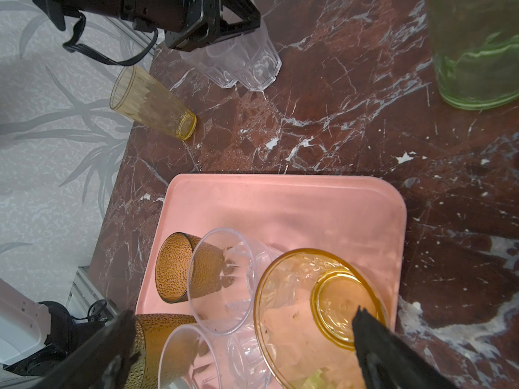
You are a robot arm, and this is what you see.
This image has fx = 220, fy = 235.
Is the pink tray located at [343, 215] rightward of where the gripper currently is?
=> Yes.
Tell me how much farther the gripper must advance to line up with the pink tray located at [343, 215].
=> I'd say 5.2 inches.
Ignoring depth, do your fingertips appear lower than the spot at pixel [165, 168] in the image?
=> Yes.
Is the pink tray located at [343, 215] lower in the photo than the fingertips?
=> No.
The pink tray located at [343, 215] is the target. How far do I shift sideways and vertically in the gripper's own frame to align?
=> It's 4.3 inches right and 1.2 inches down in the gripper's frame.
